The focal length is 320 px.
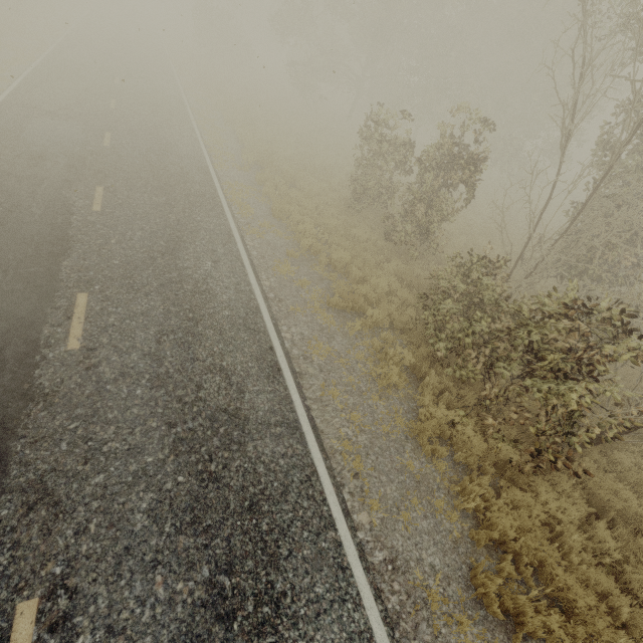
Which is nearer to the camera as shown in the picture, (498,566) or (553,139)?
(498,566)

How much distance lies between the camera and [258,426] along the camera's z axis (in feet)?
18.1

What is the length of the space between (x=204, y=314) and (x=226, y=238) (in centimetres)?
353

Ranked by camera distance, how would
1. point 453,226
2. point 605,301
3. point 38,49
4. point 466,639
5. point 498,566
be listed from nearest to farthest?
1. point 466,639
2. point 498,566
3. point 605,301
4. point 453,226
5. point 38,49

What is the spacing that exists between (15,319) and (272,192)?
9756 mm

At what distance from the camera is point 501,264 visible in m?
8.02

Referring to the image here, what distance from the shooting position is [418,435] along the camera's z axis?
6570 mm

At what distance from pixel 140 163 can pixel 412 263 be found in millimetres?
10518

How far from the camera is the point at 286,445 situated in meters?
5.44

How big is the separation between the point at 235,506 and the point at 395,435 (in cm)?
331

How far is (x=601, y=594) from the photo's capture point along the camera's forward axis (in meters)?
5.29

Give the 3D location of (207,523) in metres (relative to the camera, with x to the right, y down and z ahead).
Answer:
(-1.51, 2.69, 4.27)

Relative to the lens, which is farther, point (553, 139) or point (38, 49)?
point (553, 139)

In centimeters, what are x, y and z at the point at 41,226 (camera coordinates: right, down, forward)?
(-661, -224, 759)

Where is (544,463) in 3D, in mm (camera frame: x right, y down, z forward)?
(4123, 2634, 5957)

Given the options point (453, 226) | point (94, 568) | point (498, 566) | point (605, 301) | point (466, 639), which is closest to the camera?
point (94, 568)

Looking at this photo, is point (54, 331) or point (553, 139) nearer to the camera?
point (54, 331)

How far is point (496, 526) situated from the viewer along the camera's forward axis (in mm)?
5336

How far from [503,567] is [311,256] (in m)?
8.81

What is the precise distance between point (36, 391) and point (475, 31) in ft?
112

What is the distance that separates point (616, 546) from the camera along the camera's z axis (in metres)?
5.83

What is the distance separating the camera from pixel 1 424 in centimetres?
441

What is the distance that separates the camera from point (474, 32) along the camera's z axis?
24406 mm
